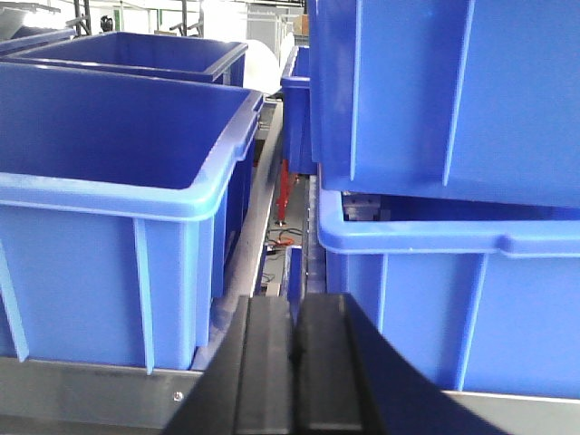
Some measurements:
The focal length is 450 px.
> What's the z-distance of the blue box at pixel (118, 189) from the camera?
27.8 cm
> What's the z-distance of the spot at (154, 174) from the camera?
62.6 cm
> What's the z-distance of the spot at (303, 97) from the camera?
72.2 cm
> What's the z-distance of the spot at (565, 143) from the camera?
30.7 cm
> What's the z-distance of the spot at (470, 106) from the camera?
29.9 cm
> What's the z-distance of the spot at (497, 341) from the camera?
33.6 cm
